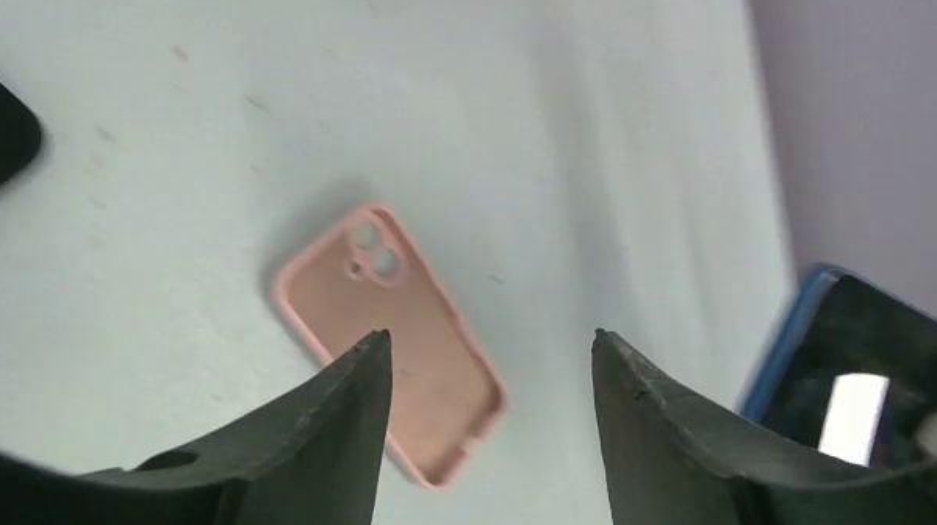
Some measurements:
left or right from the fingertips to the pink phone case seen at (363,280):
Left.
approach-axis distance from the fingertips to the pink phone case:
109 mm.
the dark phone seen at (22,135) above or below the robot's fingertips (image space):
Above.
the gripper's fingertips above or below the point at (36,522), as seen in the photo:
Above.
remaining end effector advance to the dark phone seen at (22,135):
85 mm.
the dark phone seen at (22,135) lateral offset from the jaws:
Left by 156 mm.
